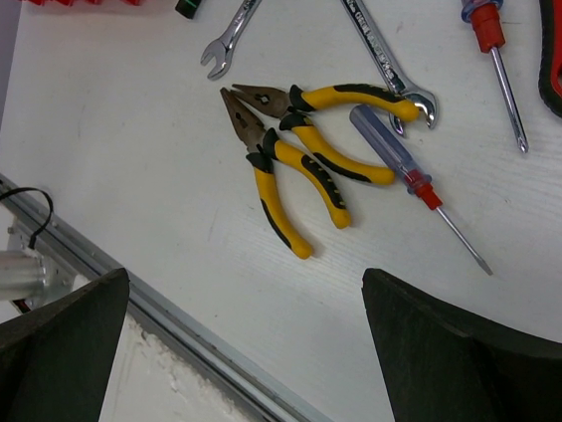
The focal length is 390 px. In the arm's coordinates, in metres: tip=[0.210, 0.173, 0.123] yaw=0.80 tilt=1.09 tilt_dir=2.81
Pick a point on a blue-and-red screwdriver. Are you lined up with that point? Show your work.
Blue-and-red screwdriver: pixel (480, 0)
Going straight down, the gripper lands at: (377, 266)
Offset right in the image ≈ 0.071 m
Offset up in the image ≈ 0.145 m
Image right, in the arm's axes = (cos(yaw), sin(yaw)) = (cos(0.80), sin(0.80)) = (0.697, 0.717)
Image up, in the arm's axes = (-sin(yaw), cos(yaw)) = (-0.717, 0.697)
Move = offset right × image right + offset up × image up = 0.071 × (0.697, 0.717) + 0.145 × (-0.717, 0.697) = (-0.054, 0.152) m
New position = tip + move = (0.210, 0.173) + (-0.054, 0.152) = (0.156, 0.325) m
Length of the move = √((-0.054)² + 0.152²) = 0.161 m
Lined up (within 0.02 m)? 0.161 ≥ 0.02, so no
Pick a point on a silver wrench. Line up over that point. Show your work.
Silver wrench: pixel (399, 83)
Going straight down, the gripper lands at: (377, 266)
Offset right in the image ≈ 0.022 m
Offset up in the image ≈ 0.116 m
Image right, in the arm's axes = (cos(yaw), sin(yaw)) = (cos(0.80), sin(0.80)) = (0.697, 0.717)
Image up, in the arm's axes = (-sin(yaw), cos(yaw)) = (-0.717, 0.697)
Move = offset right × image right + offset up × image up = 0.022 × (0.697, 0.717) + 0.116 × (-0.717, 0.697) = (-0.068, 0.097) m
New position = tip + move = (0.210, 0.173) + (-0.068, 0.097) = (0.142, 0.270) m
Length of the move = √((-0.068)² + 0.097²) = 0.118 m
Lined up before moving (within 0.02 m)? 0.118 ≥ 0.02, so no
